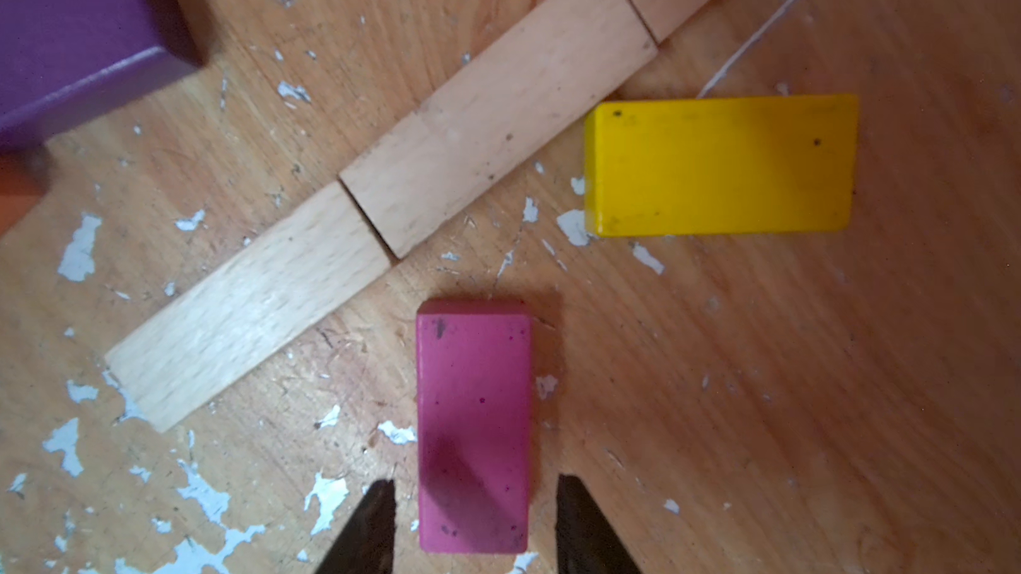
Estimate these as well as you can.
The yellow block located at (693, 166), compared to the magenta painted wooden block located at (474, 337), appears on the right side in the image.
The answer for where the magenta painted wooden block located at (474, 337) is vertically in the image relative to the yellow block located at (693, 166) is down.
